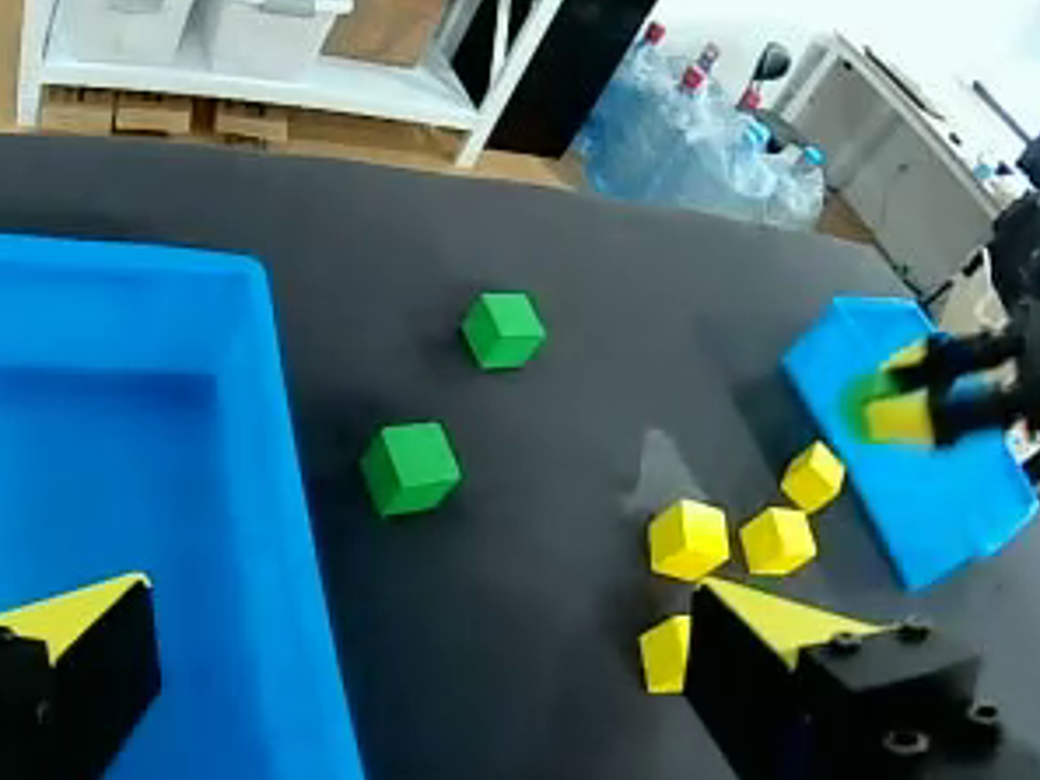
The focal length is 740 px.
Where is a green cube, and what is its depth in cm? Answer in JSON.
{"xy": [411, 470], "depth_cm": 31.2}
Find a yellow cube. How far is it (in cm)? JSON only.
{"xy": [691, 529], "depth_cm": 34.5}
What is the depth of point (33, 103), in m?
1.389
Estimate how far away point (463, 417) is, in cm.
38.0
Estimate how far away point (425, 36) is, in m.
1.775
